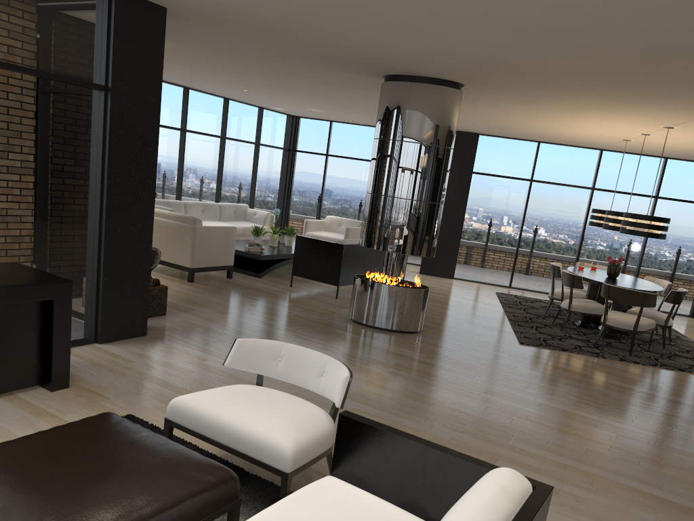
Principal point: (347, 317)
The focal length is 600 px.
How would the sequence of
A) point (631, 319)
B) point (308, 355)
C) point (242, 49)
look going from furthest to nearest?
point (631, 319), point (242, 49), point (308, 355)

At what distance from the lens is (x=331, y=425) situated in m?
3.04

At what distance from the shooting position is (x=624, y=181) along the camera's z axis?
35.4 feet

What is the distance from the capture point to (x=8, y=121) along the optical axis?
160 inches

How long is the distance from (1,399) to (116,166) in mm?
2006

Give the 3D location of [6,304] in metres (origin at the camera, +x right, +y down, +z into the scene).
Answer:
(-2.02, -0.08, 3.54)

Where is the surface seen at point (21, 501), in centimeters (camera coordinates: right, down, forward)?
(-106, 60, 194)

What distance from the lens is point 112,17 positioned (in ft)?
14.5

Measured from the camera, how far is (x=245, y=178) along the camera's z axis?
1194cm

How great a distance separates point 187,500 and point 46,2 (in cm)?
372

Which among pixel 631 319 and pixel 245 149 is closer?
pixel 631 319

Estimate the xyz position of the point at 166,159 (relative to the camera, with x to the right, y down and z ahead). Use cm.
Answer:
(-308, -270, 1019)

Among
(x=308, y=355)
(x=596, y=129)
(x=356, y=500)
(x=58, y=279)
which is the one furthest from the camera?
(x=596, y=129)

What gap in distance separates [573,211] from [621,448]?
25.1 ft

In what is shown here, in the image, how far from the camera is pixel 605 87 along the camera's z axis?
547 cm

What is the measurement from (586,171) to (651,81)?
6206mm

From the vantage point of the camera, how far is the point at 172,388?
428 cm

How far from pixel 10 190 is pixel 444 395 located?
3.58m

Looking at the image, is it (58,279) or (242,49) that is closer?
(58,279)

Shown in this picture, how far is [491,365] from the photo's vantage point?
5.99 m

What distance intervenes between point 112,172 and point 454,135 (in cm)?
354

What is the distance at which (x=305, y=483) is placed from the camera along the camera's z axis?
10.6ft
